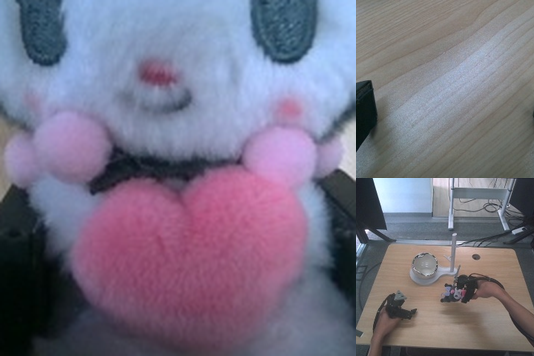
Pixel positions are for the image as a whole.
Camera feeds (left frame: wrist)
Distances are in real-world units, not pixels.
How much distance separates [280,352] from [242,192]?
0.02 meters

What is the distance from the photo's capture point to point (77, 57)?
60mm

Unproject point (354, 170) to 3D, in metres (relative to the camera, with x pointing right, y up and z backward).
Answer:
(0.062, 0.003, -0.174)

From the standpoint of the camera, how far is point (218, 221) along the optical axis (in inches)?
2.47

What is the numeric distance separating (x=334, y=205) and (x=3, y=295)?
5.8 centimetres

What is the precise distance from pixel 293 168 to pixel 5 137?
0.13 metres

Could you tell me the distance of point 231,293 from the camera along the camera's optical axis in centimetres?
6.2

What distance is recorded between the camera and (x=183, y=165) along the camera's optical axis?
0.07 m

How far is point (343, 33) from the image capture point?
0.203ft

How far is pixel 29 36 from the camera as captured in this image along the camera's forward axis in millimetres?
60

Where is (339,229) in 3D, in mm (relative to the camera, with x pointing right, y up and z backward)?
(27, -9, -83)

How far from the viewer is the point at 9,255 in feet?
0.23

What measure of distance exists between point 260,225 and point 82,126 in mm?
26

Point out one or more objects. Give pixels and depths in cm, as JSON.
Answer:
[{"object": "small plush toy", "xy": [170, 110], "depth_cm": 6.2}]

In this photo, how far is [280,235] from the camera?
0.208ft
